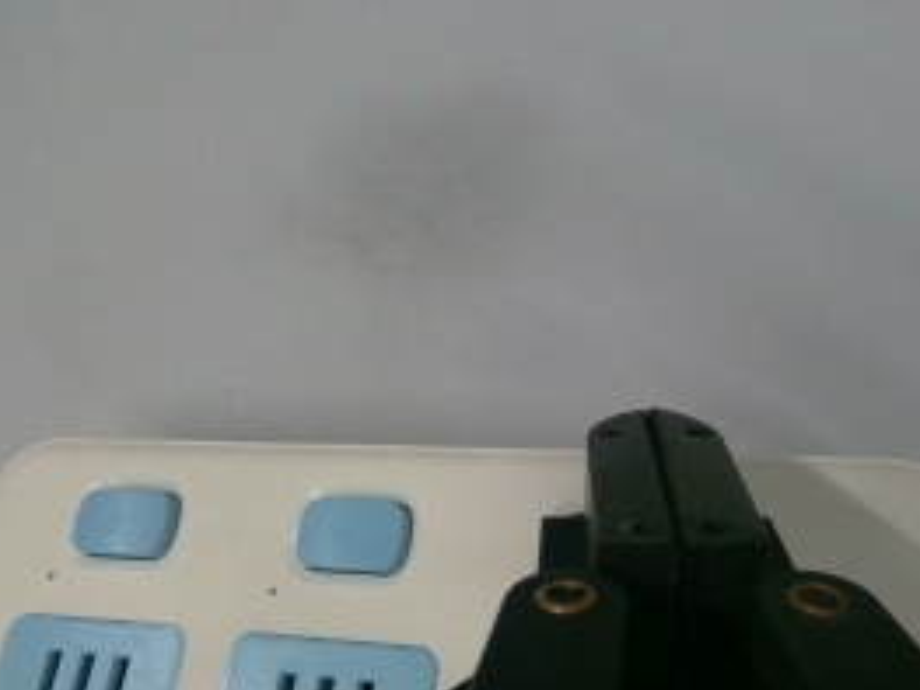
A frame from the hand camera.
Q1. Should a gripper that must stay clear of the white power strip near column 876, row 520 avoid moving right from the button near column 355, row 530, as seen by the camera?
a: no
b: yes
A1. b

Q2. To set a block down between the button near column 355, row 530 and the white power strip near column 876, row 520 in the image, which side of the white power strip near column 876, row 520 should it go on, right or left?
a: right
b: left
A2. b

